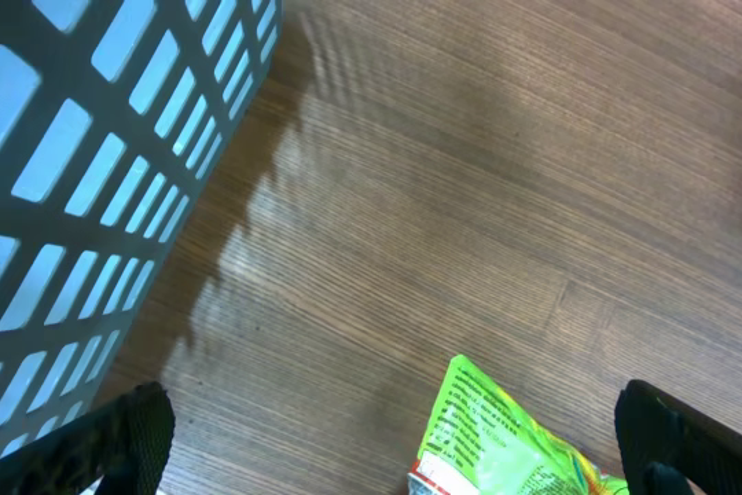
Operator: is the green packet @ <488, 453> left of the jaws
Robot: no
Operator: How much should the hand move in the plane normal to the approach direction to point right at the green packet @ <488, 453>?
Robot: 0.052 m to the right; 0.141 m down
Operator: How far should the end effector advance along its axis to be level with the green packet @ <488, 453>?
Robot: 0.103 m
